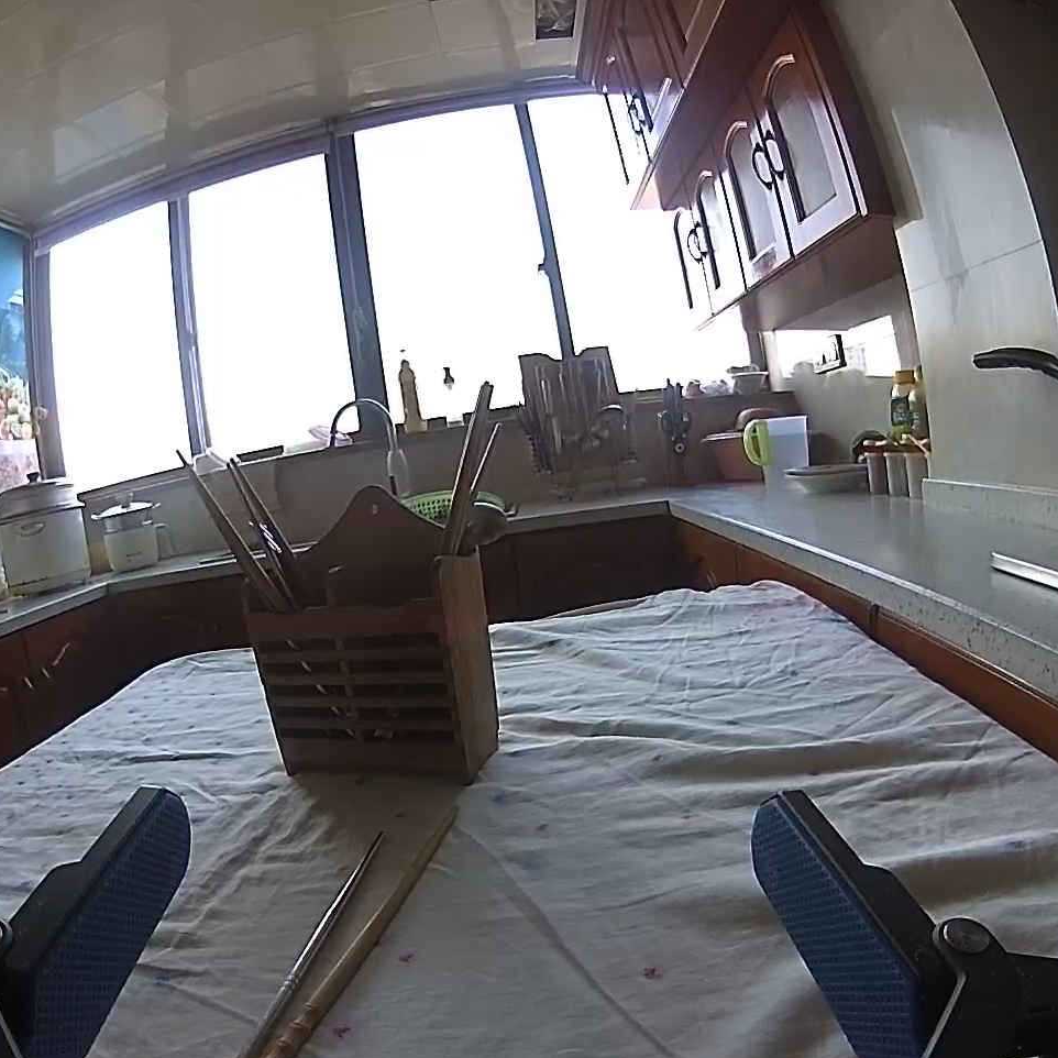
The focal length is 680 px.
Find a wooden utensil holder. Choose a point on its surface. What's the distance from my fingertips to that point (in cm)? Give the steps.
Where the fingertips would meet: pixel (470, 781), depth ≈ 12.9 cm
Wooden utensil holder: pixel (363, 686), depth ≈ 41.7 cm
Forward = object depth − fingertip depth = 41.7 − 12.9 = 28.8 cm
Right of the fingertips ≈ -6.4 cm
Down from the fingertips ≈ 2.1 cm
Straight-line distance = √(forward² + right² + down²) = √(28.8² + (-6.4)² + 2.1²) = 29.6 cm
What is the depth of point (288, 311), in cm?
216.9
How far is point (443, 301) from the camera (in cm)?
211.3
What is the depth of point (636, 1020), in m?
0.194
